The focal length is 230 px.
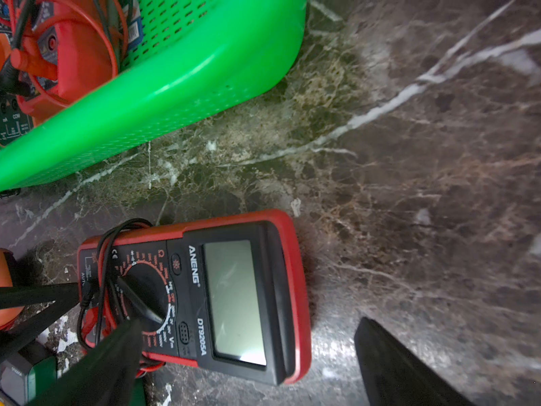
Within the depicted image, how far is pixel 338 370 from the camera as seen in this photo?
14.8 centimetres

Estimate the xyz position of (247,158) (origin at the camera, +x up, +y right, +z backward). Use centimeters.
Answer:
(3.0, -1.7, -16.1)

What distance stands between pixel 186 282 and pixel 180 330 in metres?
0.029

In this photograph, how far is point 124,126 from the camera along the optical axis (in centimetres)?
7.5

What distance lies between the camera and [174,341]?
13.5 cm

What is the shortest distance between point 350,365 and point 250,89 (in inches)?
6.52

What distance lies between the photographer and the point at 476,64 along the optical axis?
0.123 m

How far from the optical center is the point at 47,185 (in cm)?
23.8

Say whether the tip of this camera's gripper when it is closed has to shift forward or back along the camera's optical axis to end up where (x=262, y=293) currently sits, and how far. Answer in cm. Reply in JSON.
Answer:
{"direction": "forward", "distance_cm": 1.9}

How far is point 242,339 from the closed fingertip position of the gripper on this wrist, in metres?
0.029

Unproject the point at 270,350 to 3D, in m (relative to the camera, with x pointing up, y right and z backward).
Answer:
(-0.068, 0.000, -0.113)

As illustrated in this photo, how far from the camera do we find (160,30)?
0.173 meters

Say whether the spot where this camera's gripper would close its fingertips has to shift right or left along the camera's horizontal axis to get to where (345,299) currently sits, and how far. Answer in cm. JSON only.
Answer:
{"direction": "right", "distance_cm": 5.5}

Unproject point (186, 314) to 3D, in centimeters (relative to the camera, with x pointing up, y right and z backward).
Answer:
(-6.2, -5.1, -13.1)

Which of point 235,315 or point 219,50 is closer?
point 219,50

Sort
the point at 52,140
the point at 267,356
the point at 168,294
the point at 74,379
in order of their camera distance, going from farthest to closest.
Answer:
the point at 168,294
the point at 267,356
the point at 52,140
the point at 74,379

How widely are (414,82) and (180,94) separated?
0.413 ft

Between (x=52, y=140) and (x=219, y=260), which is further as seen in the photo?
(x=219, y=260)

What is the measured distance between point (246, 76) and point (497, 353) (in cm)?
17.8

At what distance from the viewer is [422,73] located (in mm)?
130

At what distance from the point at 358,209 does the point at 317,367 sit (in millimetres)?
99

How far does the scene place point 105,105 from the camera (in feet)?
0.235

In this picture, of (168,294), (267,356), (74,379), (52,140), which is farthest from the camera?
(168,294)

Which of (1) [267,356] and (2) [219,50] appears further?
(1) [267,356]

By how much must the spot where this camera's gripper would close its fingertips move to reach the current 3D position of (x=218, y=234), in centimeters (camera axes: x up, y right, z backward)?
(3.4, -2.0, -2.9)

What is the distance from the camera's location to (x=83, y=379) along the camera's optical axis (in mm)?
59

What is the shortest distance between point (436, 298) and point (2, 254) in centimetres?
40.3
